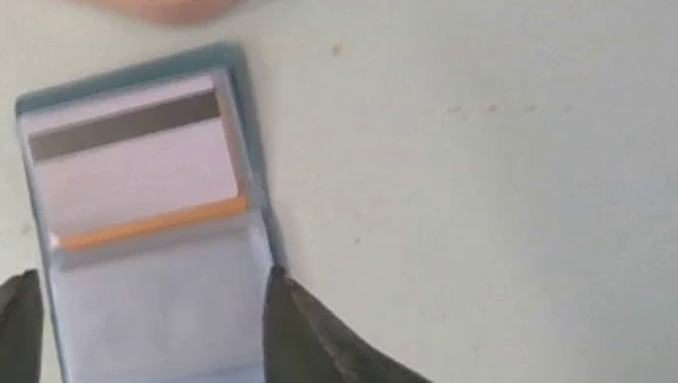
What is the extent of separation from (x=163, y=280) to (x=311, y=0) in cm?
14.2

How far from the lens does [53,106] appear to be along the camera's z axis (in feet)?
1.21

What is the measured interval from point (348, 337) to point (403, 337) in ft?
0.84

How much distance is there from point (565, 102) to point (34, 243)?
239 millimetres

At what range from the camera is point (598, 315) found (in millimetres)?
372

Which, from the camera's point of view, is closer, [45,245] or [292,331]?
[292,331]

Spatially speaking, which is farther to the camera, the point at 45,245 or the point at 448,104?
the point at 448,104

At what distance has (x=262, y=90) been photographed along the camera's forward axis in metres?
0.38

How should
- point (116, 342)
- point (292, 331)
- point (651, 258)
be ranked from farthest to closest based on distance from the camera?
point (651, 258)
point (116, 342)
point (292, 331)

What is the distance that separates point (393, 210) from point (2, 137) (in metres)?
0.18

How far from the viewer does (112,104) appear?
0.35m

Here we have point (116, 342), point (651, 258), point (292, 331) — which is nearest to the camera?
point (292, 331)

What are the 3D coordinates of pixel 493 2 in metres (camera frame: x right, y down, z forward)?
(0.064, -0.082, 0.390)

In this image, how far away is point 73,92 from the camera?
370mm

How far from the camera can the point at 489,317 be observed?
37.0 centimetres

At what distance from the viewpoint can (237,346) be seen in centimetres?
35.2

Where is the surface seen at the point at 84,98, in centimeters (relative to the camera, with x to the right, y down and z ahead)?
(-11.1, -4.1, 35.5)

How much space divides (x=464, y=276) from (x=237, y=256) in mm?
95

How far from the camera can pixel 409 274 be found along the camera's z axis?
1.216 feet

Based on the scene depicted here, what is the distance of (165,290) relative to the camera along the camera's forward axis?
35.3 cm

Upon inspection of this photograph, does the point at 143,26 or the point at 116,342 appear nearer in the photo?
the point at 116,342

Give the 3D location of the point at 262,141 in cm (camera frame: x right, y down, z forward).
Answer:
(-3.5, -2.2, 37.7)

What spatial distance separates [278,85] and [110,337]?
0.13 meters
